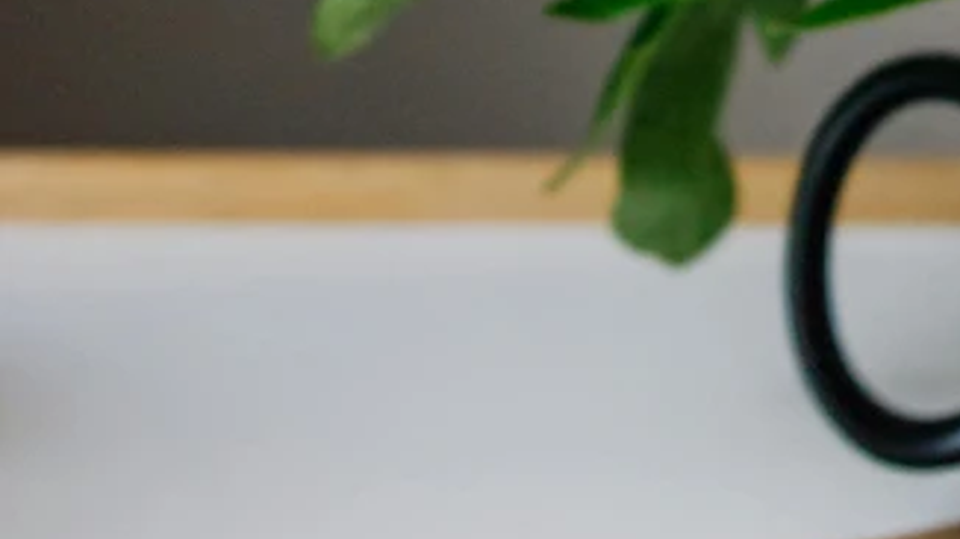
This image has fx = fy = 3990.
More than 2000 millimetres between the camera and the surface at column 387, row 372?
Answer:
no
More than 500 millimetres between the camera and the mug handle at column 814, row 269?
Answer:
yes
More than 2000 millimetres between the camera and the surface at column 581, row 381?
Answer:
no
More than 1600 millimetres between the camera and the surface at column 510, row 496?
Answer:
no
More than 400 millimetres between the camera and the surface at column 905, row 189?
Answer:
yes
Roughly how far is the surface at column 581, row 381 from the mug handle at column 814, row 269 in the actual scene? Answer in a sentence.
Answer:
The distance from the surface at column 581, row 381 to the mug handle at column 814, row 269 is 97 millimetres.
